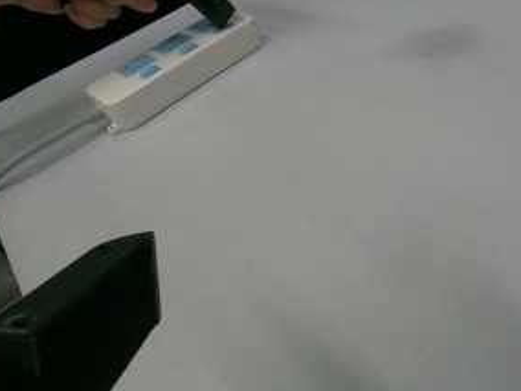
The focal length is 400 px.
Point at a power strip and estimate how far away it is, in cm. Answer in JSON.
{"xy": [166, 72], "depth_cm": 34.3}
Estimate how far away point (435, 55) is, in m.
0.294
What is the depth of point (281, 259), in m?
0.210
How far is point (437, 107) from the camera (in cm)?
25.6
